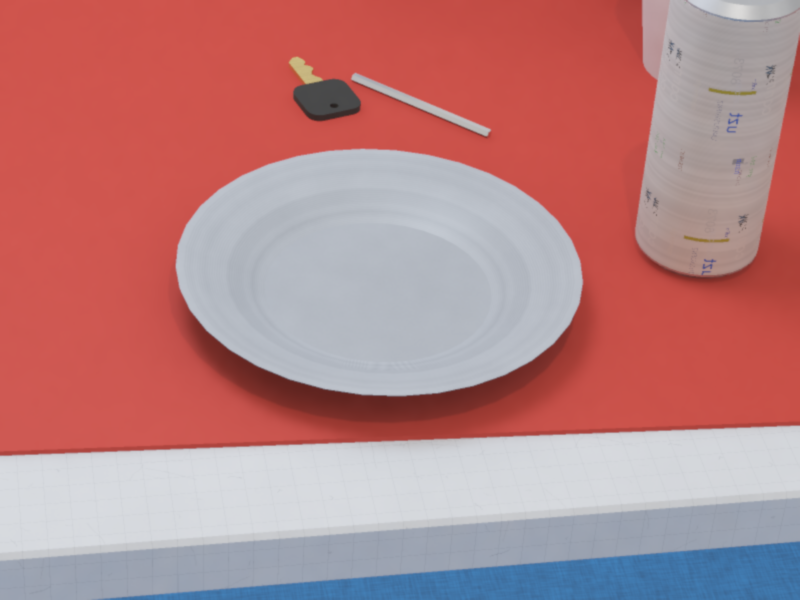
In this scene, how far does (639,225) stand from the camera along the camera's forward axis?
3.206 ft

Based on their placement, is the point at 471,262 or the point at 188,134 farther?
the point at 188,134

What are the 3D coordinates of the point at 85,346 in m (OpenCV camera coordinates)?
(-0.126, 0.019, 0.912)

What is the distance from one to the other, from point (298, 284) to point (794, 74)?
301 mm

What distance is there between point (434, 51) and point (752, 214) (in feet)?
0.71

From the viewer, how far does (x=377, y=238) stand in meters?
0.97

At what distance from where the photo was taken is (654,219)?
3.157 ft

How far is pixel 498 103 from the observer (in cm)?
107.1

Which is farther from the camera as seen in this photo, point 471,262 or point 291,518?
point 471,262

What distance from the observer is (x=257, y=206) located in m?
0.97

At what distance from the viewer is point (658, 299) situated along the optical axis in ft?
3.15

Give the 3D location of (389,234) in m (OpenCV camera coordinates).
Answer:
(-0.004, -0.028, 0.977)

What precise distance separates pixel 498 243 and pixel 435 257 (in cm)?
2.7

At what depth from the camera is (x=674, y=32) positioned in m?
0.91

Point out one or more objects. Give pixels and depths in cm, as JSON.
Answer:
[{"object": "plate", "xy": [379, 272], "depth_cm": 95.5}]

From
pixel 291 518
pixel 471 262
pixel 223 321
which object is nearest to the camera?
pixel 291 518

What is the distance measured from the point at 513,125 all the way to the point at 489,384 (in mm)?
188

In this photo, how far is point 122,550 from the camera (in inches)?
32.63
